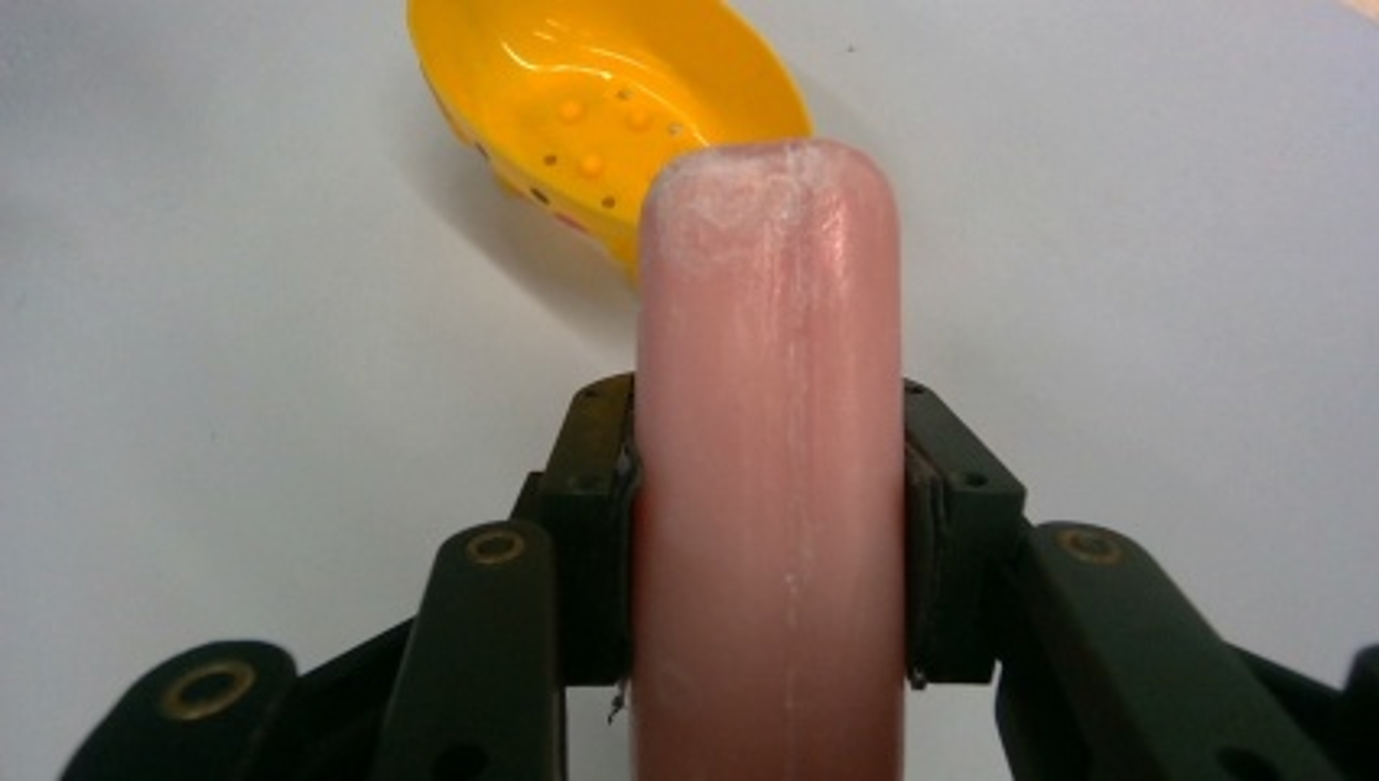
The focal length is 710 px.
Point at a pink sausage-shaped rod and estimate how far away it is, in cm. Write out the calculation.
Pixel: (769, 558)
Edge pixels: (642, 460), (902, 460)
Size in pixels = 902 - 642 = 260 px
Physical size ≈ 2.9 cm
Depth = focal length * physical size / size in pixels = 710 * 2.9 / 260 = 7.9 cm
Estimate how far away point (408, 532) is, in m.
0.203
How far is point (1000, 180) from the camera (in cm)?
23.1
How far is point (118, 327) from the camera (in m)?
0.226
